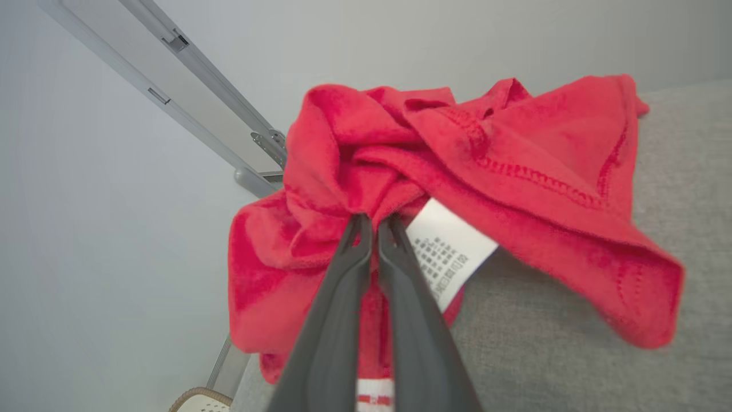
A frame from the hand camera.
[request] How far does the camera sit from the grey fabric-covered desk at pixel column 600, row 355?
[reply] 98 mm from the camera.
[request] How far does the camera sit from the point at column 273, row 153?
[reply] 735 mm from the camera.
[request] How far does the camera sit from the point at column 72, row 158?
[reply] 389 mm from the camera.
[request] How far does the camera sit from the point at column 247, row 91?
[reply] 611 mm from the camera.
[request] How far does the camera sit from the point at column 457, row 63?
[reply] 442 mm from the camera.
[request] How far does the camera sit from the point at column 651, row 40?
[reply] 341 mm from the camera.
